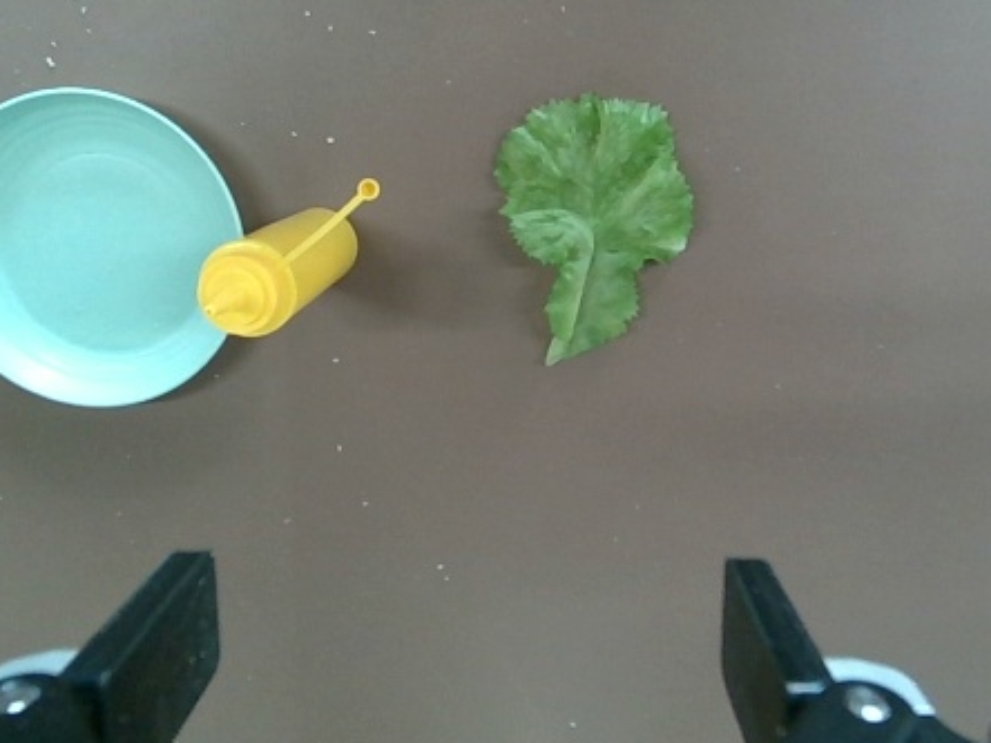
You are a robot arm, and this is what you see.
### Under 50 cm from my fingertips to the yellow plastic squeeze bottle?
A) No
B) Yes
B

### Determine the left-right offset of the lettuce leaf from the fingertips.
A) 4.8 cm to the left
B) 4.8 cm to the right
B

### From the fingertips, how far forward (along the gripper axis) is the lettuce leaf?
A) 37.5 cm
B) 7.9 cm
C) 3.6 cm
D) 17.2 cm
A

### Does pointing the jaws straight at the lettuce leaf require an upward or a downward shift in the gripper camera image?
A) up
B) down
A

